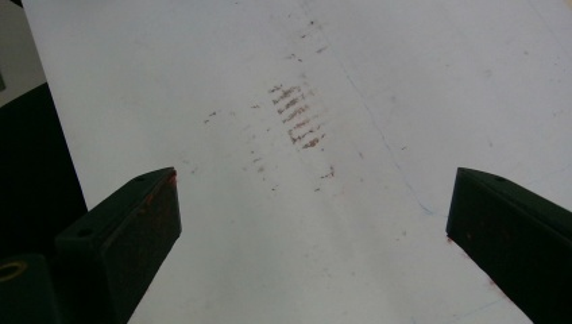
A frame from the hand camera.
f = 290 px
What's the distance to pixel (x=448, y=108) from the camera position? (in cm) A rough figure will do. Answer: 32 cm
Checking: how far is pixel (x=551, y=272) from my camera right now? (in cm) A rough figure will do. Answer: 6 cm
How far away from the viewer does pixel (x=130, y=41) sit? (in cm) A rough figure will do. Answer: 41 cm
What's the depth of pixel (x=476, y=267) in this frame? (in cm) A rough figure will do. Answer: 29 cm
